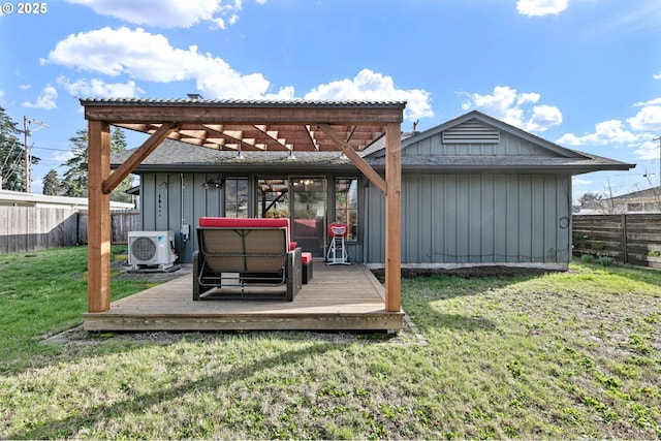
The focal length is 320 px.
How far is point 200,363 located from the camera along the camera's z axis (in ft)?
8.50

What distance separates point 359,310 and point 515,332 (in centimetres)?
165

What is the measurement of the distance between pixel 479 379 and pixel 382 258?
4803 mm

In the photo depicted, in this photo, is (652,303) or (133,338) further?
(652,303)

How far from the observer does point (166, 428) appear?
1.80m

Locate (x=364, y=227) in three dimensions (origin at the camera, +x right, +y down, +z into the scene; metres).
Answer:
(0.74, 0.16, 7.11)

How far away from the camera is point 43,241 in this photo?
11.7 meters

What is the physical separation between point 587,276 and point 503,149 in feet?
10.3

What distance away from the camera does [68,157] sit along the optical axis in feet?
106

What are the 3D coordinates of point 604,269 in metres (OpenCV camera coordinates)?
(6.32, 1.12, 7.39)

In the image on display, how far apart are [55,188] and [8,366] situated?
4044 centimetres

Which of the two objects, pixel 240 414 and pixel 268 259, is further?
pixel 268 259

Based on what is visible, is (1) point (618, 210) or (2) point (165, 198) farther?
(1) point (618, 210)

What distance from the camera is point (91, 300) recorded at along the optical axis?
3271 millimetres

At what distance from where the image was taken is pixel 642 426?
1.89 m

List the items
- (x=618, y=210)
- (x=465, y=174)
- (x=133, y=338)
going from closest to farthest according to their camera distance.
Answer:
(x=133, y=338) < (x=465, y=174) < (x=618, y=210)

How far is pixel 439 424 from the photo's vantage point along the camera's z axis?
72.7 inches

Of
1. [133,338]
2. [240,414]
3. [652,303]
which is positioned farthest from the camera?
[652,303]

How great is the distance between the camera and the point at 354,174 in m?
7.09

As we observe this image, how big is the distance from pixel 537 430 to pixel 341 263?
503cm

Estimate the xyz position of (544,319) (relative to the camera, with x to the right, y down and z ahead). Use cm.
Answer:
(254, 118, 380)

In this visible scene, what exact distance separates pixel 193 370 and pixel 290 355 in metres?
0.75

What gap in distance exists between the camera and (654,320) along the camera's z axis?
3.82 m
